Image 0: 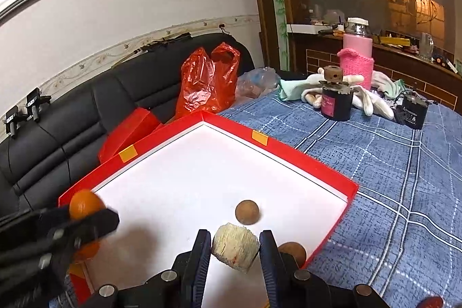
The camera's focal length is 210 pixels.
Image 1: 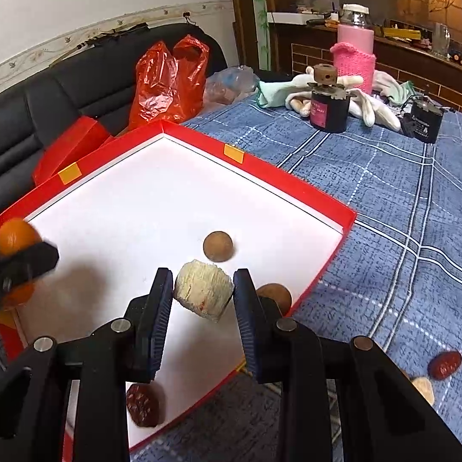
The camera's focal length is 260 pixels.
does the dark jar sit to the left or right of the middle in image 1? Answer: right
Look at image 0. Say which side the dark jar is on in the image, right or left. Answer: right
